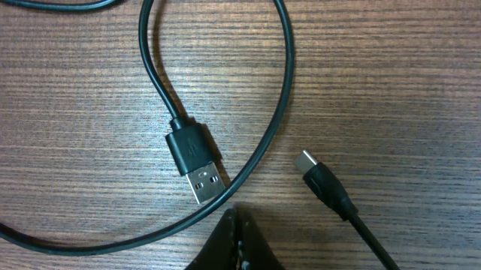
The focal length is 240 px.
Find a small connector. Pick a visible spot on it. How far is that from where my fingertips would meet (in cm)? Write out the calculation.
Where the fingertips would meet: pixel (238, 221), depth: about 9.5 cm
Small connector: pixel (188, 142), depth: about 9.5 cm
Forward = object depth - fingertip depth = 9.5 - 9.5 = 0.0 cm
Right of the fingertips: about -2.0 cm
Down from the fingertips: about -3.1 cm
Straight-line distance = sqrt(forward^2 + right^2 + down^2) = sqrt(0.0^2 + (-2.0)^2 + (-3.1)^2) = 3.7 cm
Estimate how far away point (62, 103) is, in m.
0.110
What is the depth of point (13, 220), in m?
0.112
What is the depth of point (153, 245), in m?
0.105
